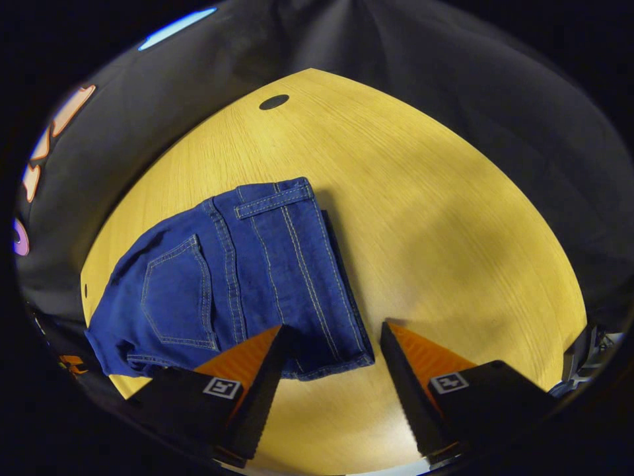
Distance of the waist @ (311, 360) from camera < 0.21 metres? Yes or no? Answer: Yes
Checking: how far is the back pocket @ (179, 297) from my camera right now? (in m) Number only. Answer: 0.177
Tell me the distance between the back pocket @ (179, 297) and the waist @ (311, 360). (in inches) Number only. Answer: 5.8
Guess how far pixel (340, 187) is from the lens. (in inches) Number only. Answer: 7.4
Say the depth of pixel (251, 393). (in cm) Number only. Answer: 6.1
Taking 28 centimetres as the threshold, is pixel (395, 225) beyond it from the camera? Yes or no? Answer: No
